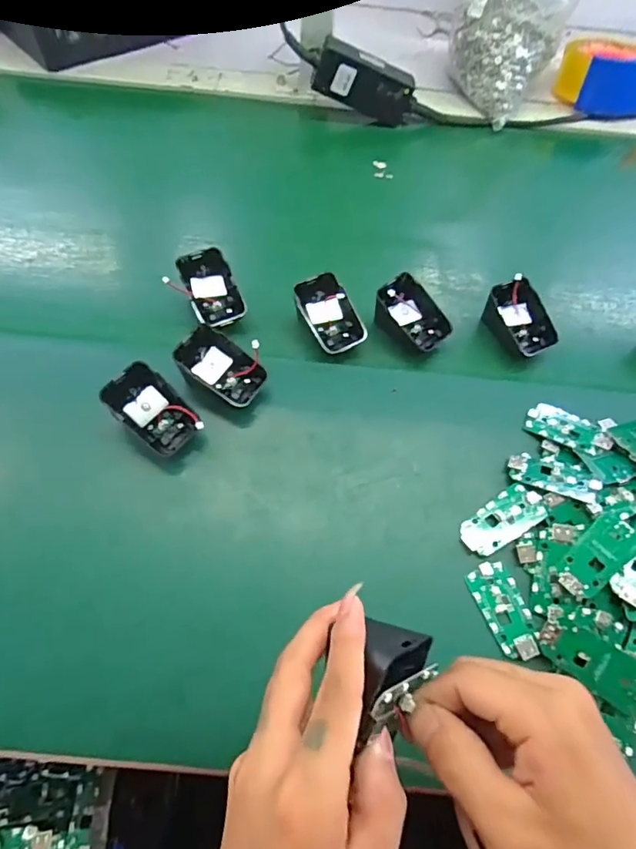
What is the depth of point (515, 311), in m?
0.448
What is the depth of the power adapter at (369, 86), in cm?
60.2
